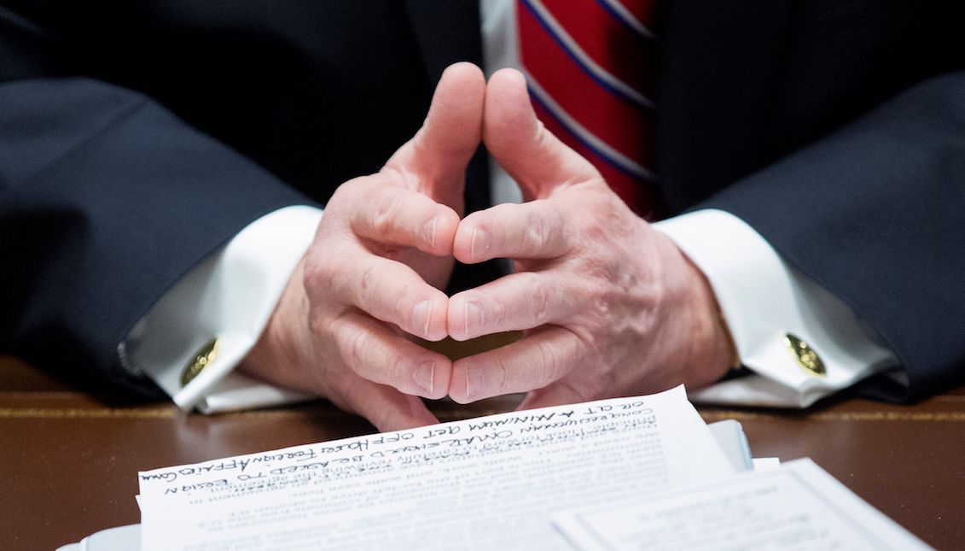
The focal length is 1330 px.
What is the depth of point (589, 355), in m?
0.58
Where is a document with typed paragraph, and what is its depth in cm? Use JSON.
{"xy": [433, 483], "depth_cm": 48.6}
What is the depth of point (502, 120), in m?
0.59
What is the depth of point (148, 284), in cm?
66.8
